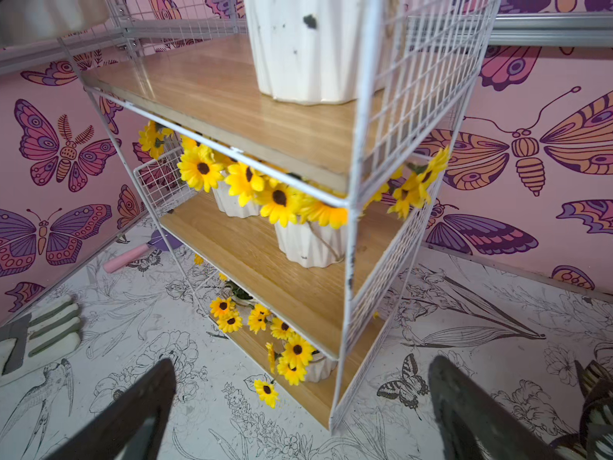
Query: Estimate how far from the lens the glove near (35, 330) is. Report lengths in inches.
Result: The glove near (35, 330) lies at roughly 20.0 inches from the camera.
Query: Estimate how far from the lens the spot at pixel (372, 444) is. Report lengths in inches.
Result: The spot at pixel (372, 444) lies at roughly 14.8 inches from the camera.
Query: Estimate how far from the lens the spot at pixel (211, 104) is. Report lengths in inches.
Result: The spot at pixel (211, 104) lies at roughly 6.9 inches from the camera.
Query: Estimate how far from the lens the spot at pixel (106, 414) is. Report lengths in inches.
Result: The spot at pixel (106, 414) lies at roughly 2.7 inches from the camera.
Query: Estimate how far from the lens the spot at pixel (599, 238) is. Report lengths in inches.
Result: The spot at pixel (599, 238) lies at roughly 18.8 inches from the camera.
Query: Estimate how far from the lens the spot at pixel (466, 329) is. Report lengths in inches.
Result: The spot at pixel (466, 329) lies at roughly 18.8 inches from the camera.
